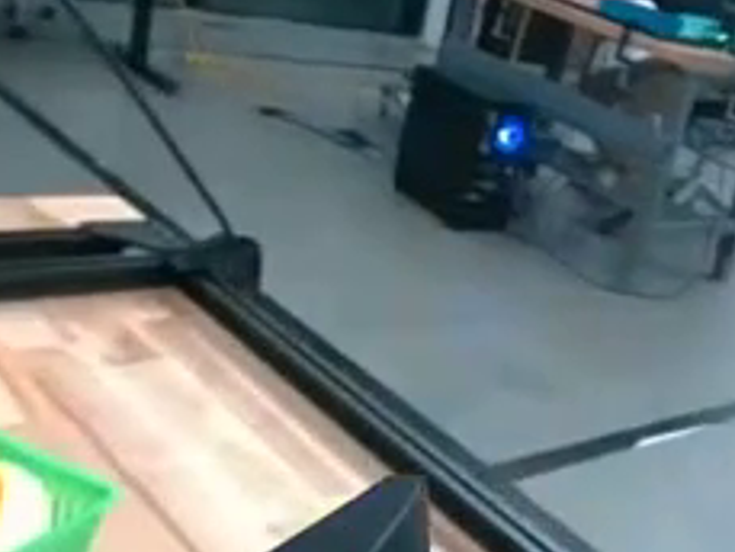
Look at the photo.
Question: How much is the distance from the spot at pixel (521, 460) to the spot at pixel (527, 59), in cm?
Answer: Somewhere around 207.2 cm.

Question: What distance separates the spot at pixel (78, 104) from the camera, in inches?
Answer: It's 166.3 in away.

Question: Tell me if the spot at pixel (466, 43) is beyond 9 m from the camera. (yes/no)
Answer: No.

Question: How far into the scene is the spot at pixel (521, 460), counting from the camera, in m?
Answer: 2.354 m from the camera.

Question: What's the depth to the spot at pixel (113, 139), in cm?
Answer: Close to 390.4 cm.

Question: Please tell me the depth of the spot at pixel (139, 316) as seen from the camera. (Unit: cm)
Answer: Looks like 76.8 cm.

